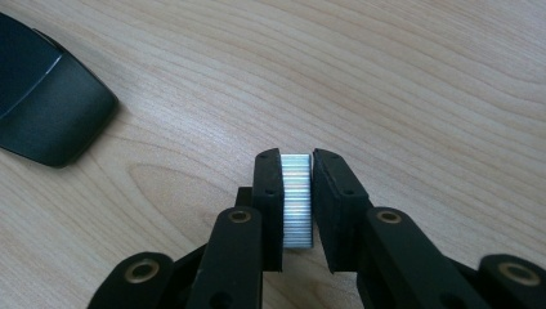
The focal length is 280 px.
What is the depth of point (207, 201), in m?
0.116
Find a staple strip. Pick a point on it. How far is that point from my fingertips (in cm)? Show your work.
Where the fingertips would meet: pixel (294, 170), depth ≈ 11.2 cm
Staple strip: pixel (296, 198), depth ≈ 9.3 cm
Forward = object depth - fingertip depth = 9.3 - 11.2 = -1.9 cm
Right of the fingertips ≈ -0.1 cm
Down from the fingertips ≈ 0.8 cm
Total distance = √(forward² + right² + down²) = √((-1.9)² + (-0.1)² + 0.8²) = 2.1 cm
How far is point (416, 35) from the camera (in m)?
0.139
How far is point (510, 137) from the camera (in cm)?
12.3
